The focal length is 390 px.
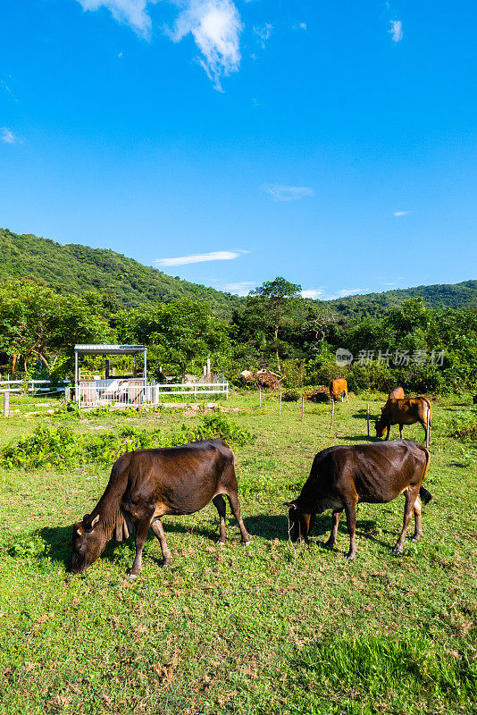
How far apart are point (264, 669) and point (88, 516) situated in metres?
2.82

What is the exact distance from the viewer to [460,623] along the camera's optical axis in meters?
4.11

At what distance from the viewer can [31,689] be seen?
3.39 metres

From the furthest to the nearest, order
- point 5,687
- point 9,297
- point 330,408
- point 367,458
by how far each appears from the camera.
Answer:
point 9,297
point 330,408
point 367,458
point 5,687

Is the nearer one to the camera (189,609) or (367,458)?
(189,609)

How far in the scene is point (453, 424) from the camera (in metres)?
13.8

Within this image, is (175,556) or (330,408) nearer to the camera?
(175,556)

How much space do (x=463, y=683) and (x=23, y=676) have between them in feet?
12.8

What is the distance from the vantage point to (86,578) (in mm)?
4980

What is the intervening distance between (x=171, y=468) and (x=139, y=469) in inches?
16.7

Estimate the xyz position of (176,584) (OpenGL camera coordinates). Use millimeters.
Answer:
(-785, -2863, -4879)

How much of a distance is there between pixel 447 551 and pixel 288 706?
3.54 metres

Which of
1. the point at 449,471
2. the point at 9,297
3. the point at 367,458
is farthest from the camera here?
the point at 9,297

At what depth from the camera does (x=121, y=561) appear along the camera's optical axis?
537 centimetres

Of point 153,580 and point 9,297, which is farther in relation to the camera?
point 9,297

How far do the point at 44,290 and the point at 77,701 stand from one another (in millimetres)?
27669

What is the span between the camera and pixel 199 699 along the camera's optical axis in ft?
10.7

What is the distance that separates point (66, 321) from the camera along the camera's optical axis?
25.6 metres

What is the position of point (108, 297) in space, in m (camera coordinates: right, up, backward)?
(-19.51, 9.05, -57.91)

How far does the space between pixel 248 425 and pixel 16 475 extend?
8.26 meters

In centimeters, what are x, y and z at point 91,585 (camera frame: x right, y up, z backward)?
(-185, -287, -486)

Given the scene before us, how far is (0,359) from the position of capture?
3080 centimetres

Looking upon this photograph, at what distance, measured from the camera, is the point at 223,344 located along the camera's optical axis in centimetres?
2686
